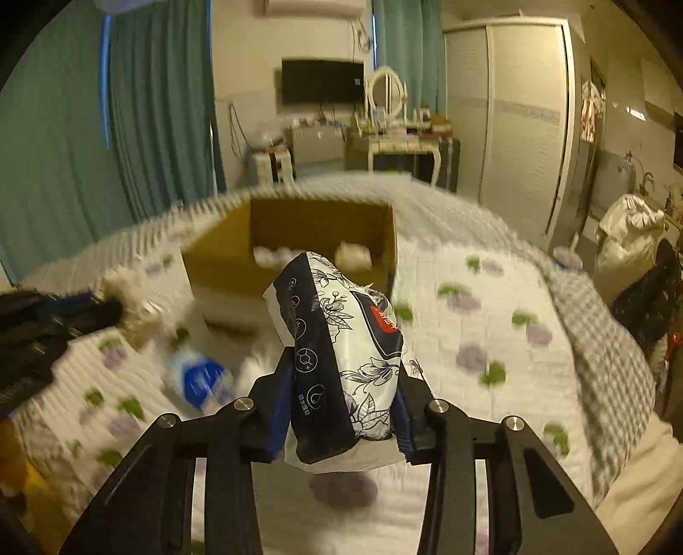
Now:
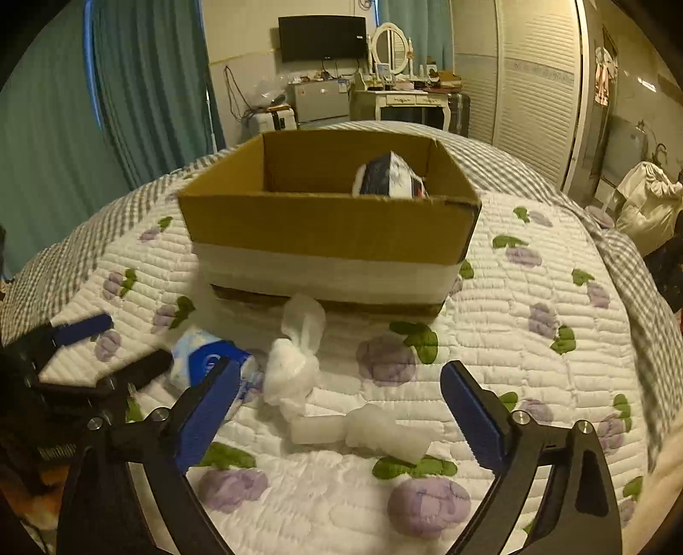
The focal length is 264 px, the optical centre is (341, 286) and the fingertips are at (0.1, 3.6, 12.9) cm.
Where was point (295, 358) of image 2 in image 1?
[257, 372]
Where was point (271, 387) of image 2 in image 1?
[239, 393]
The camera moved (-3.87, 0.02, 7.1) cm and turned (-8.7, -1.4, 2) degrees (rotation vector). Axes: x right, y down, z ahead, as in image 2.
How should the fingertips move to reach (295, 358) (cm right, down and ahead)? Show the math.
In image 1: (257, 372)
Lens distortion: too large to triangulate
Depth by eye ≈ 16.0 cm
Right of the camera ≈ -2.9 cm
Down from the camera ≈ 4.5 cm
Offset = (right, down, depth) − fingertips = (-2.9, 4.5, 16.0) − (0.1, 3.6, 12.9) = (-3.0, 0.9, 3.1) cm
Is that point where the fingertips would close? no
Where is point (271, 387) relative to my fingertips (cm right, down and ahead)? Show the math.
In image 1: (239, 393)
Lens distortion: too large to triangulate
Depth by eye ≈ 15.7 cm
Right of the camera ≈ -4.5 cm
Down from the camera ≈ 6.5 cm
Offset = (right, down, depth) − fingertips = (-4.5, 6.5, 15.7) − (0.1, 3.6, 12.9) = (-4.6, 2.9, 2.8) cm
Is that point where the fingertips would close? no
